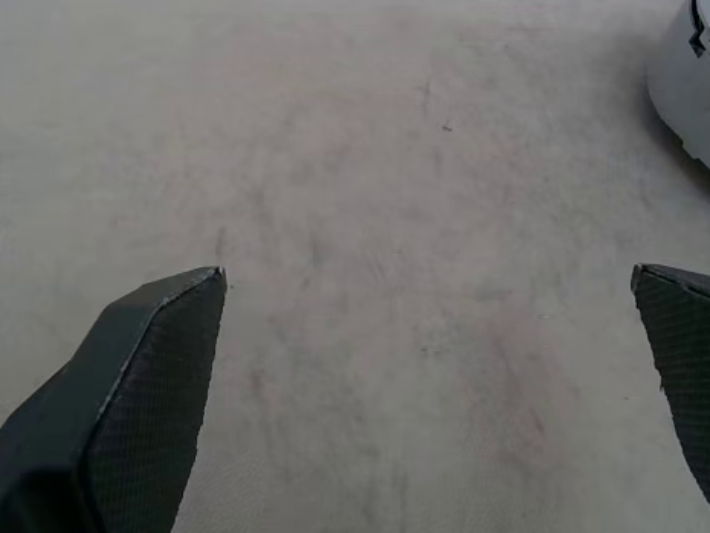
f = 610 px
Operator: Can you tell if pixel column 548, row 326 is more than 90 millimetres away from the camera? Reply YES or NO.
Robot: YES
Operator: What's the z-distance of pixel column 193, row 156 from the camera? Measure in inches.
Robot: 6.0
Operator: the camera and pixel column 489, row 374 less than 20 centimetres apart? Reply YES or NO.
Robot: YES
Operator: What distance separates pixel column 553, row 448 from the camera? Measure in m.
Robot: 0.121
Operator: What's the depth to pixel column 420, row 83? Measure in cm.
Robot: 18.2
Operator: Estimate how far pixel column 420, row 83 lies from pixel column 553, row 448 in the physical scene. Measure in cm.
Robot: 11.2
